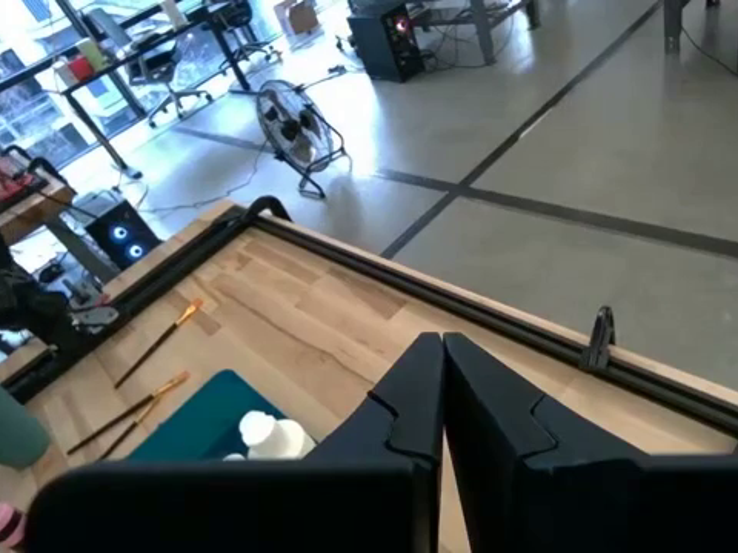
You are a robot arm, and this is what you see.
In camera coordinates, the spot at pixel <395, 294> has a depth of 2.3 feet.
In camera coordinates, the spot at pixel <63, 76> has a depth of 11.9 feet.
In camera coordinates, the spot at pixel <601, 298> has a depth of 5.2 feet.
